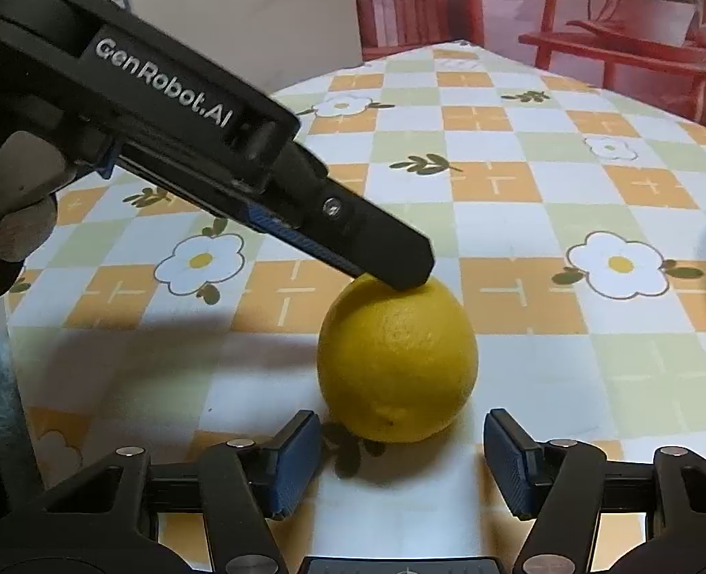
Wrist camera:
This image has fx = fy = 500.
camera depth of the point at [201, 527] (inches): 5.9
more remote of the point at [499, 85] and the point at [578, 316]: point at [499, 85]
Euclidean the point at [499, 85]–the point at [297, 205] (inches): 16.0
the point at [310, 505] compared to the point at [297, 205], nearer: point at [297, 205]
proximity winner the point at [659, 165] vs the point at [203, 291]: point at [203, 291]
